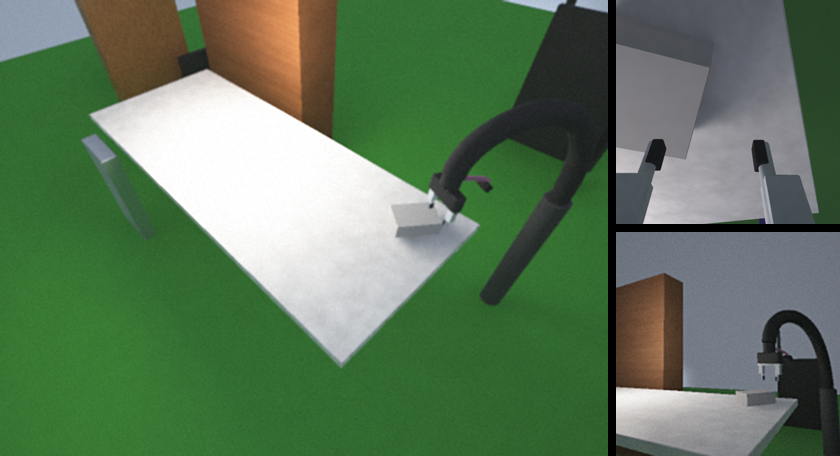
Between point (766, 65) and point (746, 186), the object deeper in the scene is point (746, 186).
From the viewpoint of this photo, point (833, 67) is 91 centimeters away.
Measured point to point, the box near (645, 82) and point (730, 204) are 42 centimeters apart.
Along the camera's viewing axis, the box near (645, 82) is 16 centimeters out.
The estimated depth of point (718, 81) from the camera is 22 centimeters.
